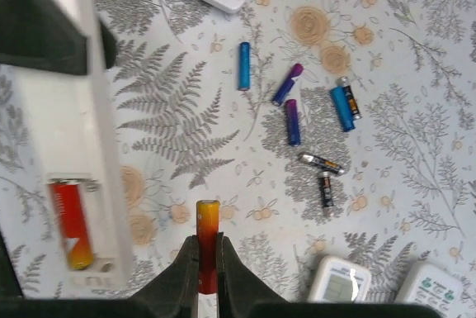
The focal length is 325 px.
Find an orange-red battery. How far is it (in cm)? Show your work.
Position in the image: (208, 216)
Opposite edges: (207, 200), (207, 294)
Size in pixels = 294 − 200 = 94 px
Physical size ≈ 4.3 cm
Distance from the camera = focal length × physical size ÷ size in pixels = 325 × 4.3 ÷ 94 = 14.9 cm
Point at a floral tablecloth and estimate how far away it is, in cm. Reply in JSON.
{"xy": [410, 190], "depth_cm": 31.8}
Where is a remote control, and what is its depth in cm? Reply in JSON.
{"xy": [71, 140], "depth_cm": 12.8}
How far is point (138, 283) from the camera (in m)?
0.295
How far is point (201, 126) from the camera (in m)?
0.303
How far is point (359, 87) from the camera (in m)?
0.316
